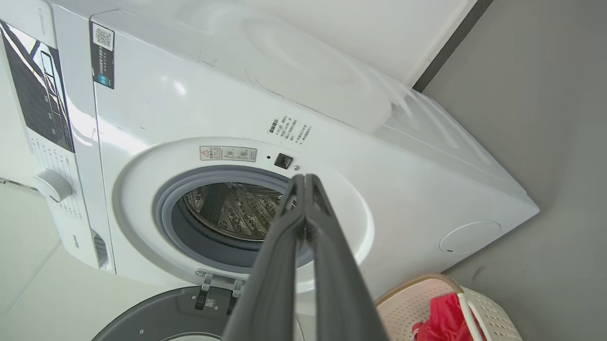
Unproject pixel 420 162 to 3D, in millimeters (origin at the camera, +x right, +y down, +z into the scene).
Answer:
(166, -7, 325)

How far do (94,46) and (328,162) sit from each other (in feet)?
0.967

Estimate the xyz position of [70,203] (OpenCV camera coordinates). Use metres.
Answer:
(-0.421, 0.066, 0.405)

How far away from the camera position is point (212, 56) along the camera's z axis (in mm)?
265

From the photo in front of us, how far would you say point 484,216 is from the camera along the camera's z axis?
1.325ft

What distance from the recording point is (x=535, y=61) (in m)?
0.513

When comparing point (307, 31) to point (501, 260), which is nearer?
point (501, 260)

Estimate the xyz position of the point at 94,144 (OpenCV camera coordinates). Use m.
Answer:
(-0.289, -0.031, 0.314)

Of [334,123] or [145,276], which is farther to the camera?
[145,276]

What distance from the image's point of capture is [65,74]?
10.00 inches

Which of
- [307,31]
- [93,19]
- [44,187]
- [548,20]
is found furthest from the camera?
[307,31]

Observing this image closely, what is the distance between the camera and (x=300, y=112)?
278mm

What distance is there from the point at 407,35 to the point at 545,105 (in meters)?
0.447

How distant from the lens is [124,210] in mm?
427

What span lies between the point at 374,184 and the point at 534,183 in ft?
1.217

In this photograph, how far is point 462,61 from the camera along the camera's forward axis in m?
0.729

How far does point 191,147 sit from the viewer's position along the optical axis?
33.3 centimetres

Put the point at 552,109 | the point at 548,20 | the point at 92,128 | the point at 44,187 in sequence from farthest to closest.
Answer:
the point at 548,20
the point at 552,109
the point at 44,187
the point at 92,128

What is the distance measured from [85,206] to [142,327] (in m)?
0.284

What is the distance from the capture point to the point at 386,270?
0.523 meters

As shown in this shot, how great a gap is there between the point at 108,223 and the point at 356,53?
0.825 m

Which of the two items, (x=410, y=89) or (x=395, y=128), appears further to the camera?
(x=410, y=89)

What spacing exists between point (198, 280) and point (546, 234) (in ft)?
2.470
